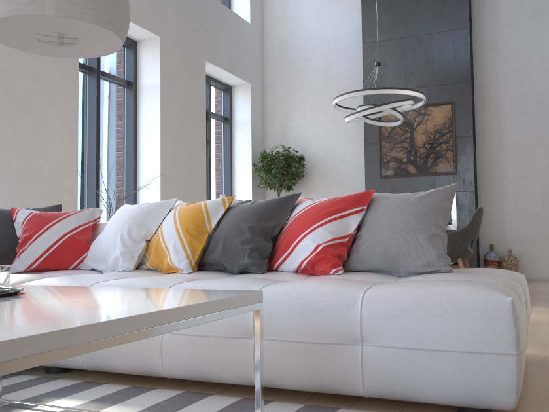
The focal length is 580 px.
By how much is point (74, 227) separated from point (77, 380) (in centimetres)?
124

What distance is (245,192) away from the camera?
29.3 ft

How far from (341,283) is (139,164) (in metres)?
5.17

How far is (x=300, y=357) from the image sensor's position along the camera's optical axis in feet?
6.75

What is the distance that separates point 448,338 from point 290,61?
25.8 ft

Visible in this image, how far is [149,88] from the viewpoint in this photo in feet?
22.7

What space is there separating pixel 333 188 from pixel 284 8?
3.01 m

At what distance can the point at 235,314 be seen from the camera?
5.15 feet

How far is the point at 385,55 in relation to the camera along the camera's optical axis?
821 centimetres

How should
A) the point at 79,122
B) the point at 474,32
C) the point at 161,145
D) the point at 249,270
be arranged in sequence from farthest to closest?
the point at 474,32
the point at 161,145
the point at 79,122
the point at 249,270

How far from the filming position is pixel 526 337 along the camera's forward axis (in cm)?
229

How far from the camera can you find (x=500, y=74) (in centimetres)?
783

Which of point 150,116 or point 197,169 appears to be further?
point 197,169

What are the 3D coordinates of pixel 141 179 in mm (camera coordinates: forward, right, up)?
(6914, -1576, 310)

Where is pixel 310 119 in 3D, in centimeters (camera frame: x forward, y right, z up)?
(900, 56, 134)

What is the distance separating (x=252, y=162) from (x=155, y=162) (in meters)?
2.34

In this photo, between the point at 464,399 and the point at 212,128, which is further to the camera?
the point at 212,128

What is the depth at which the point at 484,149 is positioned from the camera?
788 centimetres

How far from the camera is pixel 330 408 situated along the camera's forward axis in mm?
2005

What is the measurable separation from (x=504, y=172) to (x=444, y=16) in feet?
7.48

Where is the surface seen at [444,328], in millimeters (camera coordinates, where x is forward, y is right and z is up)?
(1849, 547, -393)

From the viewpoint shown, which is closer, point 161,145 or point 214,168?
point 161,145

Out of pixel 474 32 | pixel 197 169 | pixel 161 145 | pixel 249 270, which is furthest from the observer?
pixel 474 32
